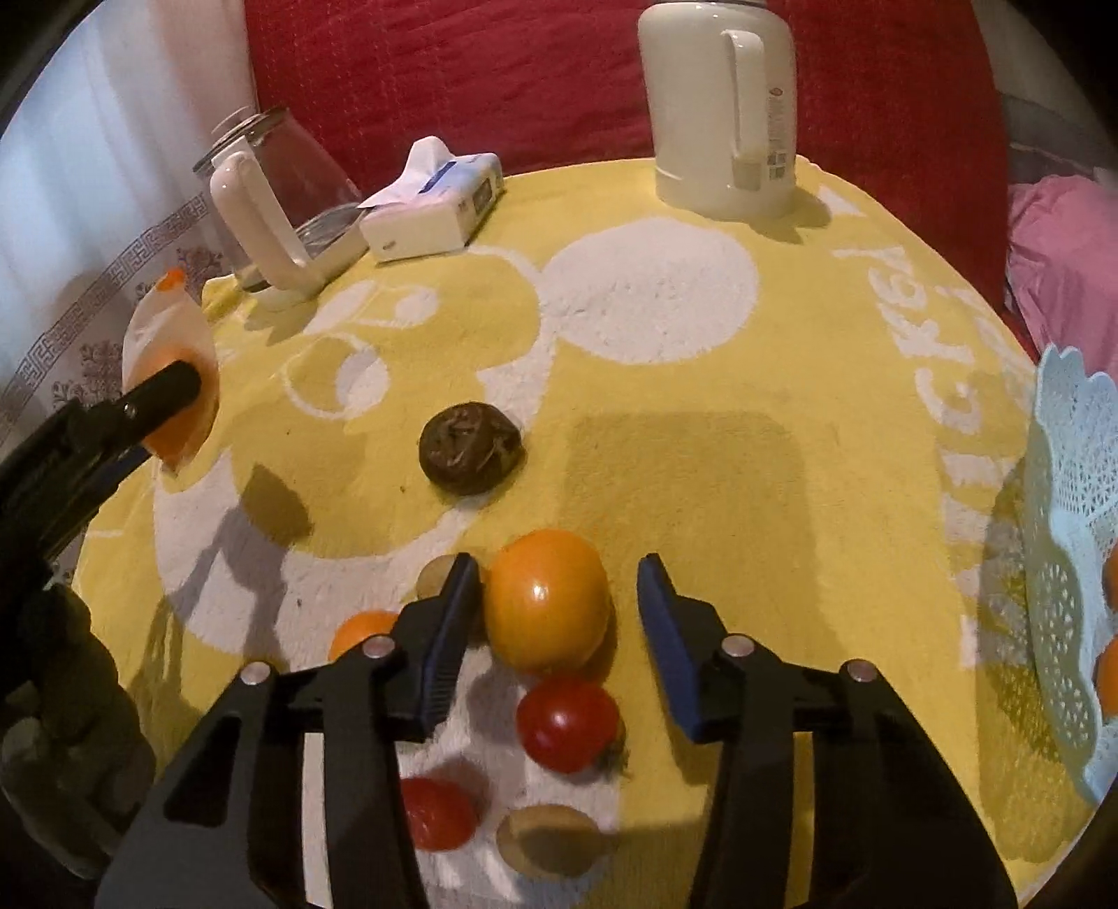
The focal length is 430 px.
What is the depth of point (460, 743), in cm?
11.5
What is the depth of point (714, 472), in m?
0.157
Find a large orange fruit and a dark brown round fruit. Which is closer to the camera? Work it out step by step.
Large orange fruit: pixel (549, 602), depth ≈ 10.8 cm
Dark brown round fruit: pixel (470, 442), depth ≈ 16.3 cm
Compare the depths: 10.8 < 16.3
Closer: large orange fruit
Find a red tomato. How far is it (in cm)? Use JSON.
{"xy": [568, 724], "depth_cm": 9.6}
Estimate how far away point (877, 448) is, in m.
0.145
